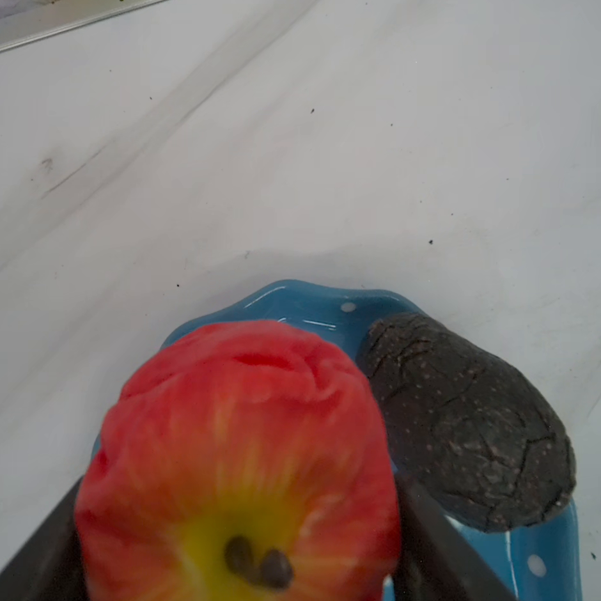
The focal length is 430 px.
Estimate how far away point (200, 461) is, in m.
0.068
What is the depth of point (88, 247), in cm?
22.3
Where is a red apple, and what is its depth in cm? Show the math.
Position in the image: (238, 502)
Edges: (81, 484), (394, 484)
Span in the image = 394 - 81 = 313 px
True span ≈ 5.4 cm
Depth = focal length × true span / span in the image = 430 × 5.4 / 313 = 7.4 cm
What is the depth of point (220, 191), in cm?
23.0
